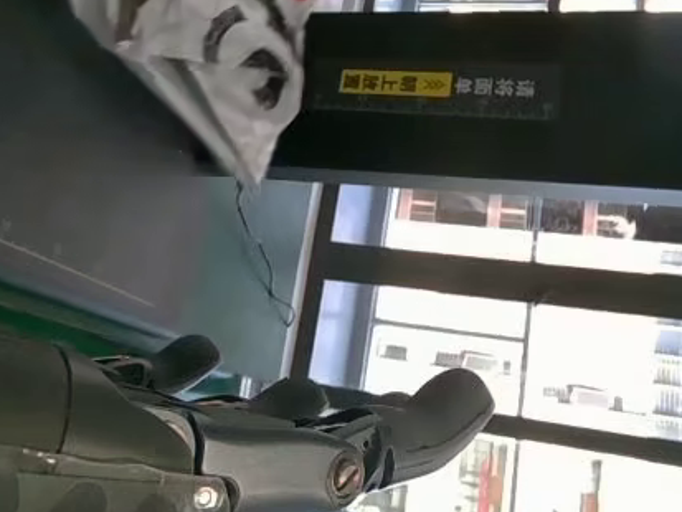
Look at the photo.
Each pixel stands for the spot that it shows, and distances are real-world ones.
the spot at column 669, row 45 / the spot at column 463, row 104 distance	0.16 metres
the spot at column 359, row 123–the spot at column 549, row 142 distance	0.15 metres
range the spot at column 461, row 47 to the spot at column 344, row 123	0.11 metres
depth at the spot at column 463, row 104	0.57 metres
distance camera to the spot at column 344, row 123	0.59 metres
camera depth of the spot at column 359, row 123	0.59 metres
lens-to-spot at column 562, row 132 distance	0.54 metres
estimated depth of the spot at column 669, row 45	0.54 metres
